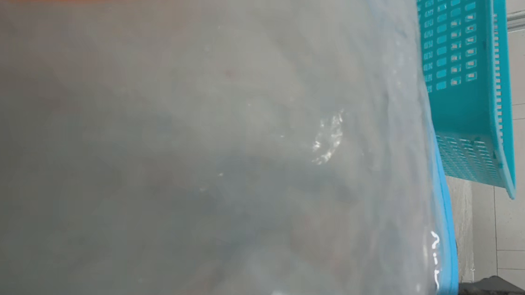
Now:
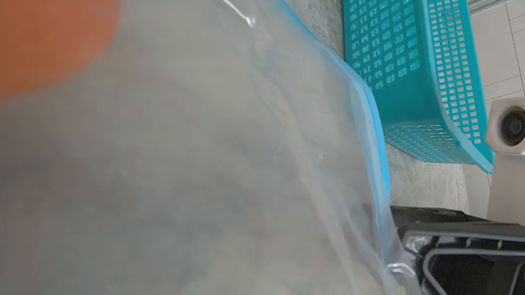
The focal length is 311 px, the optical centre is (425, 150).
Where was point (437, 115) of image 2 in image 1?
[487, 134]
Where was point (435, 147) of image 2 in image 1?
[465, 163]
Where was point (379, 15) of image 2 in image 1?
[436, 16]
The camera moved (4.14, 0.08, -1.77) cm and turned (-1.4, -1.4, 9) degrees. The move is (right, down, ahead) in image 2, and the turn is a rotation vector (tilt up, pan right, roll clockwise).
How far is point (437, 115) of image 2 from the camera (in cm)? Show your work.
In image 1: (487, 134)
Lens distortion: small
Corrected for the turn = (487, 134) rotated by (1.4, 1.4, -9) degrees = (491, 116)
Disparity in x = 491 − 437 = 54 px
Pixels from centre = 491 − 425 = 66 px
Depth = (focal length × move right − pixels from centre × move ahead) ÷ disparity = (311 × 4.14 − 66 × (-1.77)) ÷ 54 = (1287.54 − (-116.82)) ÷ 54 = 1404.36 ÷ 54 = 26.0 cm
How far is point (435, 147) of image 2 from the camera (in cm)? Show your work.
In image 1: (465, 163)
Lens distortion: small
Corrected for the turn = (465, 163) rotated by (1.4, 1.4, -9) degrees = (474, 148)
Disparity in x = 474 − 435 = 39 px
Pixels from centre = 474 − 425 = 49 px
Depth = (focal length × move right − pixels from centre × move ahead) ÷ disparity = (311 × 4.14 − 49 × (-1.77)) ÷ 39 = (1287.54 − (-86.73)) ÷ 39 = 1374.27 ÷ 39 = 35.2 cm
